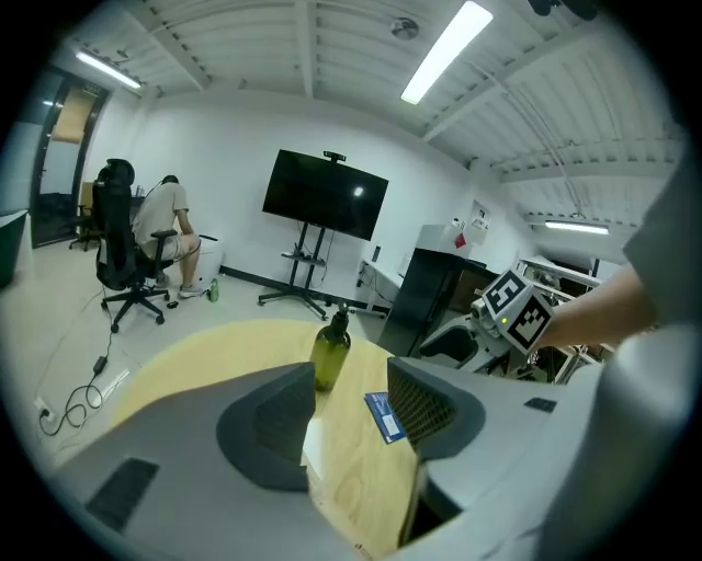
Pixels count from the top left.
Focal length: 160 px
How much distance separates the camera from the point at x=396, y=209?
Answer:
3.41 m
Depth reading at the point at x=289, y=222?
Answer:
3.02 m
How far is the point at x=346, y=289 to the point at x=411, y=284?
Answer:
2.44 m
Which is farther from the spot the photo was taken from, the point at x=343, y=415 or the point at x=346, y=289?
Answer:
the point at x=346, y=289
